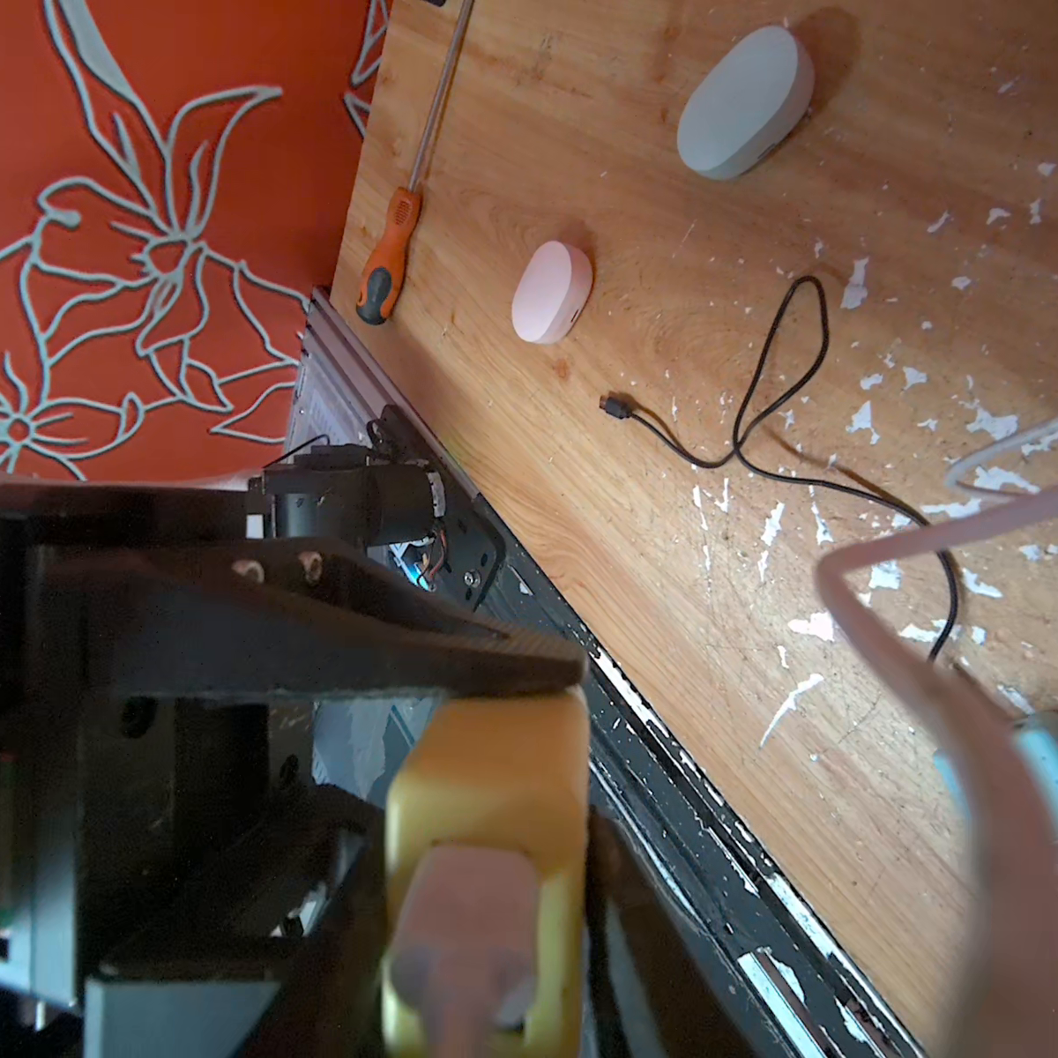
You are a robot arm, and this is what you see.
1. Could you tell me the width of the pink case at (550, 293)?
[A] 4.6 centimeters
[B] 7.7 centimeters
[A] 4.6 centimeters
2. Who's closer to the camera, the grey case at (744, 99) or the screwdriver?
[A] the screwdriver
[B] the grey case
[B] the grey case
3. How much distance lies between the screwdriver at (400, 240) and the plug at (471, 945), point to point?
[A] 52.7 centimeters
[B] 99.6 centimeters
[A] 52.7 centimeters
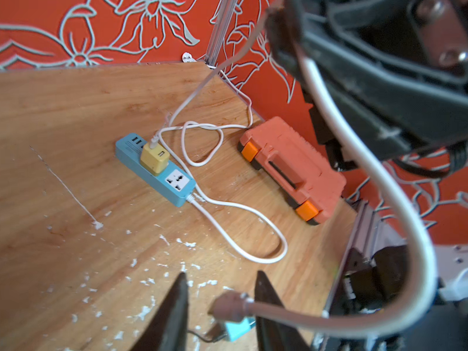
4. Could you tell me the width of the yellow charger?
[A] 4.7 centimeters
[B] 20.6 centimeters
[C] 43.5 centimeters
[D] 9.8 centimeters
[A] 4.7 centimeters
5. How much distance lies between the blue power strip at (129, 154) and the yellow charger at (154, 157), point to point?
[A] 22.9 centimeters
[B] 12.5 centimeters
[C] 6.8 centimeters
[C] 6.8 centimeters
